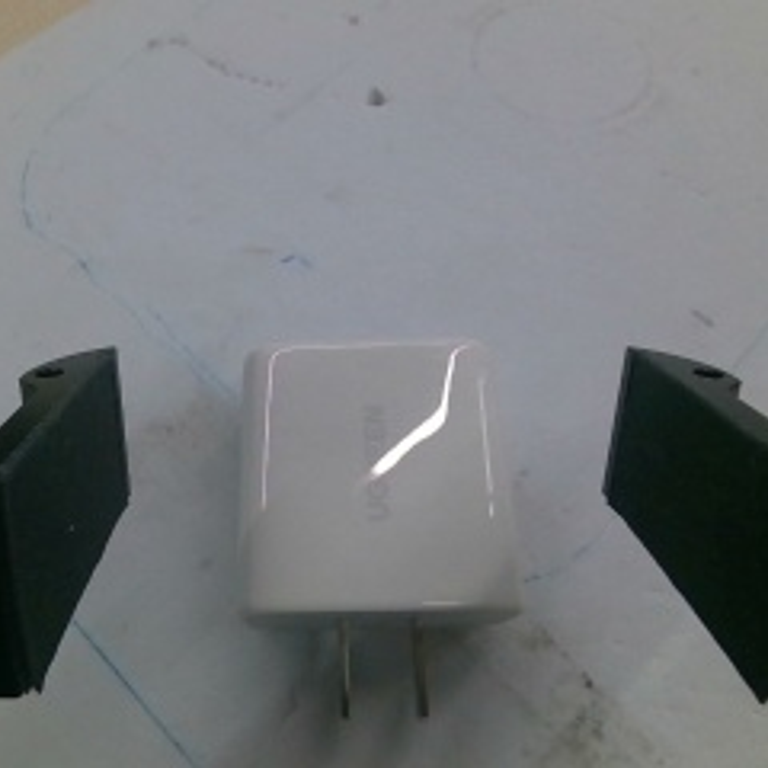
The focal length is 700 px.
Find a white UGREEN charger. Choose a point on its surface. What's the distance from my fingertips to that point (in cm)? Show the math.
Where the fingertips would meet: pixel (369, 396), depth: about 11.2 cm
White UGREEN charger: pixel (376, 545), depth: about 11.4 cm
Forward = object depth - fingertip depth = 11.4 - 11.2 = 0.2 cm
Right of the fingertips: about 0.1 cm
Down from the fingertips: about 2.4 cm
Distance = sqrt(forward^2 + right^2 + down^2) = sqrt(0.2^2 + 0.1^2 + 2.4^2) = 2.4 cm
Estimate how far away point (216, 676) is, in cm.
13.0
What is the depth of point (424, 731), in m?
0.125
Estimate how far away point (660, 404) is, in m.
0.094
